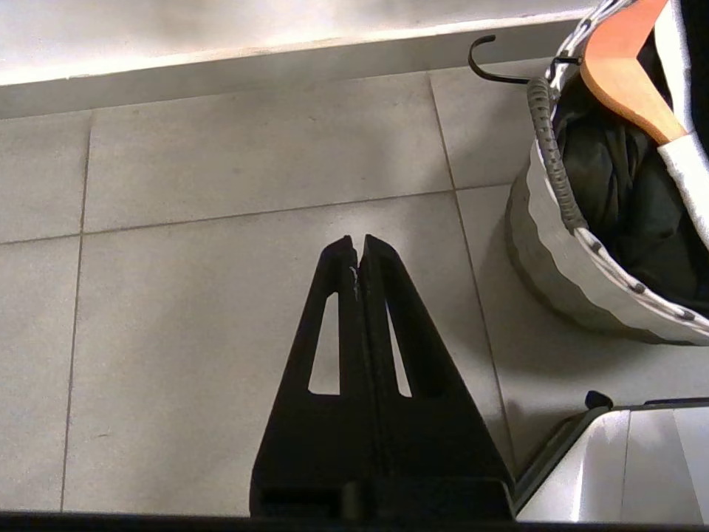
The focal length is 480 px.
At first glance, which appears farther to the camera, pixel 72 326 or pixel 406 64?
pixel 406 64

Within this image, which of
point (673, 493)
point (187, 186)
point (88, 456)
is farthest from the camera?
point (187, 186)

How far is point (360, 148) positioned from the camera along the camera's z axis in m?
0.784

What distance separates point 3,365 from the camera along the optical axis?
649 mm

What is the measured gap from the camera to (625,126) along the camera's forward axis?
443 mm

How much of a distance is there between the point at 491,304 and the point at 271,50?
0.512 m

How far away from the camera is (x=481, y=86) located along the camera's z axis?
0.825 metres

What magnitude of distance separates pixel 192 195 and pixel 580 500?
63.6cm

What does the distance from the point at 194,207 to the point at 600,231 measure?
556 mm

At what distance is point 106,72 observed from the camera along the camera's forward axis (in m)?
0.736

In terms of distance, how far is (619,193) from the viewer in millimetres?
451

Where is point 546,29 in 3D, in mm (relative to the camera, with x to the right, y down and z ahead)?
(308, -381, 802)

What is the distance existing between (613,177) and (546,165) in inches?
3.16

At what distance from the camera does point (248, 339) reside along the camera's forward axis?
2.212 ft

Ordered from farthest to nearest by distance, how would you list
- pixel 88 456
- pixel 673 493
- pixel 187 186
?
pixel 187 186
pixel 88 456
pixel 673 493

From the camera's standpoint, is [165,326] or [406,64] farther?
[406,64]

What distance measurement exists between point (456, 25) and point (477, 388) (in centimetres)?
55.3

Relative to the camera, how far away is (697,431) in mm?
417

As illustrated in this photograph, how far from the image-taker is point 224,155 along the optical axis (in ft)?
2.540

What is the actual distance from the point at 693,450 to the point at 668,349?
31.6 cm

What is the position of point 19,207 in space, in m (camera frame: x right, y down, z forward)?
(-0.537, -0.094, 0.733)

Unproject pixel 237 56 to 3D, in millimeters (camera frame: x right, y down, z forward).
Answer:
(-184, -331, 750)

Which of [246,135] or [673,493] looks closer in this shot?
[673,493]
